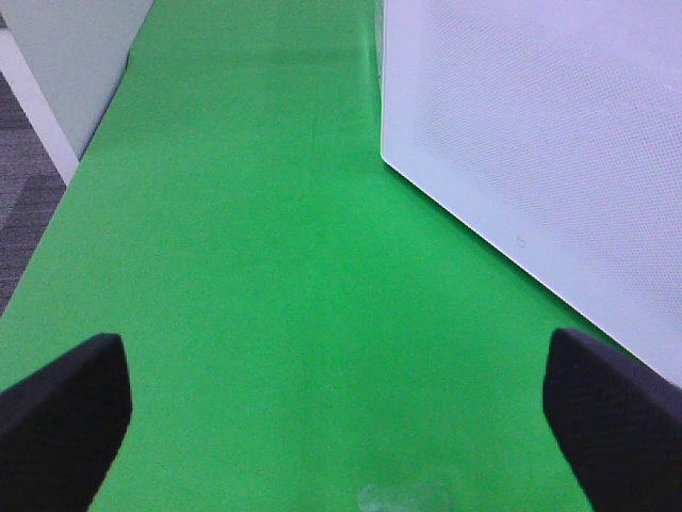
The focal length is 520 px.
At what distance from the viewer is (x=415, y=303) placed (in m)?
0.43

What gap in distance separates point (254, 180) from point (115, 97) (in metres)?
0.28

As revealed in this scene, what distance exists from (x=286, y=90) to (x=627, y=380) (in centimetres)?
62.7

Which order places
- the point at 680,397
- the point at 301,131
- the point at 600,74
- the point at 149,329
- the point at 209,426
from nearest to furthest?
the point at 680,397 → the point at 600,74 → the point at 209,426 → the point at 149,329 → the point at 301,131

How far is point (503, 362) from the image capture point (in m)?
0.39

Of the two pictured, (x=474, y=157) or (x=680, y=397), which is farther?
(x=474, y=157)

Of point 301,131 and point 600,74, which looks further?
point 301,131

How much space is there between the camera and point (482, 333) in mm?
407

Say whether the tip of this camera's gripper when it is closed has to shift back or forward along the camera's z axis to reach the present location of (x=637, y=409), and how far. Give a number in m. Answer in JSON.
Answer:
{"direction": "back", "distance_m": 0.032}

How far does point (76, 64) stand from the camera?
0.63 meters

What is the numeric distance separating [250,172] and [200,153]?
74mm

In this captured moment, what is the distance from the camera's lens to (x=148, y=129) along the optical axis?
637 mm

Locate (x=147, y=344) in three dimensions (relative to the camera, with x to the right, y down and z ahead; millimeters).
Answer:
(-153, 89, 423)

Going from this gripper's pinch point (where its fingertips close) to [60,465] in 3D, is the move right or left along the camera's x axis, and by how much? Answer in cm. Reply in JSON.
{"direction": "left", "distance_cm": 4.9}

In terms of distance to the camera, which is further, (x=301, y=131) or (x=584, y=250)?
(x=301, y=131)

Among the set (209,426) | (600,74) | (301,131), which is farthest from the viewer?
(301,131)

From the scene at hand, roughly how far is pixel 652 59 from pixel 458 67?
14.5cm

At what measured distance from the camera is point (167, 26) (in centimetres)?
82.7

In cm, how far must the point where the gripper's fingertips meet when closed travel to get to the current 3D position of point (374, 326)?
30.1

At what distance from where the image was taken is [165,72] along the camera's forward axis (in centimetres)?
72.9

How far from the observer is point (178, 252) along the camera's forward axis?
492 millimetres

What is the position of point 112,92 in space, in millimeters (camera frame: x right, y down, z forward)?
(-305, -189, 715)

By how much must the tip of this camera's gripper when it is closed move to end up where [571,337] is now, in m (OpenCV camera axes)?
(0.049, -0.010, -0.009)

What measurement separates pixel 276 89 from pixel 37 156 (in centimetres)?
172.9

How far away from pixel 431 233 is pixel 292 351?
0.17 metres

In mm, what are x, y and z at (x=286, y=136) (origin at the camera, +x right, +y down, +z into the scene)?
(-61, -111, 605)

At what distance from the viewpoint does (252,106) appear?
25.75 inches
